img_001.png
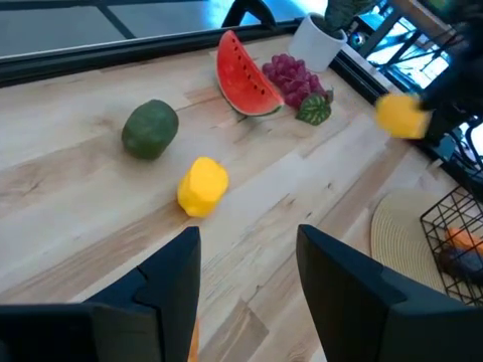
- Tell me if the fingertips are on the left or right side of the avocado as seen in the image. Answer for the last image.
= right
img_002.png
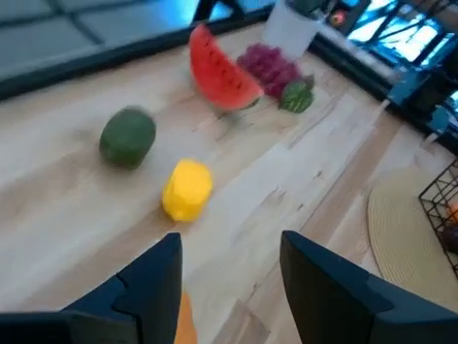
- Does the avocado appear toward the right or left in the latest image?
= left
